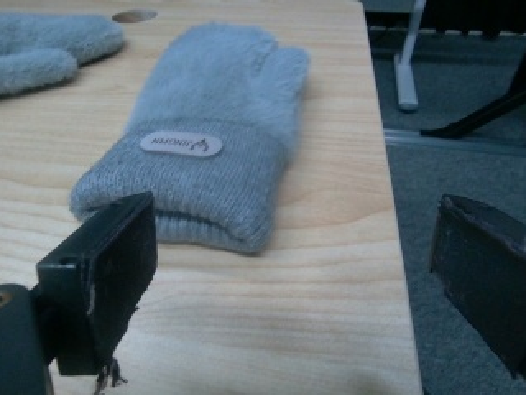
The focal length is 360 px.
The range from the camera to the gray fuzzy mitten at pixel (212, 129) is 17 cm.
